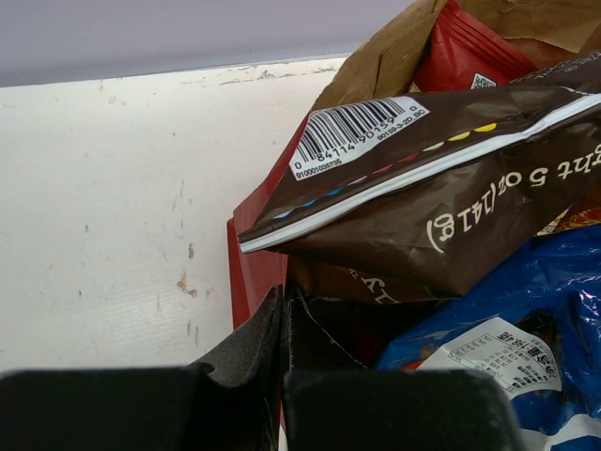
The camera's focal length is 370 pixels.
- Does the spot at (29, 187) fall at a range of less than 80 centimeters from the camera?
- yes
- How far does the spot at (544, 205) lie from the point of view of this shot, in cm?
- 10.2 centimeters
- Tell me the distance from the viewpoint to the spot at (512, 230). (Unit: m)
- 0.101 meters
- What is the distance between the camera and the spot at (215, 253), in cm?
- 36.5 centimeters
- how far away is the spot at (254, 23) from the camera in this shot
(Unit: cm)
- 38.0 centimeters
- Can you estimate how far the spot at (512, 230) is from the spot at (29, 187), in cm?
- 41.3 centimeters
